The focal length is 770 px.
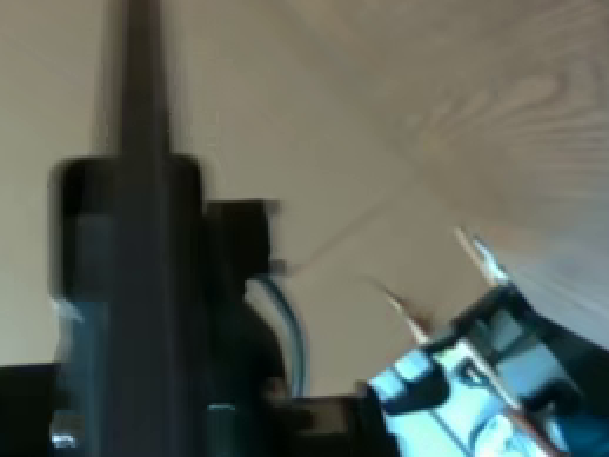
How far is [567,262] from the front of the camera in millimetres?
582

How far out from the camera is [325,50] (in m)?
0.771

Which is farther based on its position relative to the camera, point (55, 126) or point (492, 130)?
point (55, 126)

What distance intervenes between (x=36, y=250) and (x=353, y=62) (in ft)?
1.264

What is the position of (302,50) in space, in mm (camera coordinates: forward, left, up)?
(817, 5, 186)

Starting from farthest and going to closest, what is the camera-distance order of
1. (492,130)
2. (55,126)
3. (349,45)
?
(55,126)
(349,45)
(492,130)

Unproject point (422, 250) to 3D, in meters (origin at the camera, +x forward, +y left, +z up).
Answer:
(0.846, -0.125, -0.025)

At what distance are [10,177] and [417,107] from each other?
0.439 m

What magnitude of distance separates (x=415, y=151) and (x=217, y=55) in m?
0.232

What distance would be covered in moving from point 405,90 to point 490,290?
1.073 feet

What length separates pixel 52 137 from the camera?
0.796 metres

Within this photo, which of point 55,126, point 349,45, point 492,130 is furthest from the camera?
point 55,126

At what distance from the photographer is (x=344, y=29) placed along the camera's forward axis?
64.2 centimetres

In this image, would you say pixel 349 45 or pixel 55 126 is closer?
pixel 349 45

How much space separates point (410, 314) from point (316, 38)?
0.310 meters

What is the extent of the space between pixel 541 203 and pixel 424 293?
1.105 feet

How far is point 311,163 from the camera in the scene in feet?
2.703

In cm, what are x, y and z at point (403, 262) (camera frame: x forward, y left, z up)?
(84.4, -10.5, -3.8)

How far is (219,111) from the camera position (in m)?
0.811

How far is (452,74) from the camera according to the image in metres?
0.491

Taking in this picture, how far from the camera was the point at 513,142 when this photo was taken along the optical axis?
0.488m

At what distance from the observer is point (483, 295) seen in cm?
85.7
